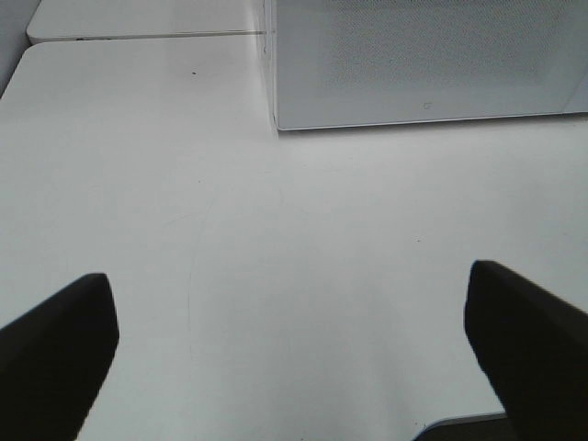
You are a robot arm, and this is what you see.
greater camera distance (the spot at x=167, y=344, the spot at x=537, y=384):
the spot at x=167, y=344
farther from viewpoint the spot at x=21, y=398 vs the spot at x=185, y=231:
the spot at x=185, y=231
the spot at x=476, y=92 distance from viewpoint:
50.8 centimeters
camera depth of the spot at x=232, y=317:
38.3 centimeters
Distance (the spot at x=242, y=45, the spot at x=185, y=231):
33.9 centimeters
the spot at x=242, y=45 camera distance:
66.3 centimeters
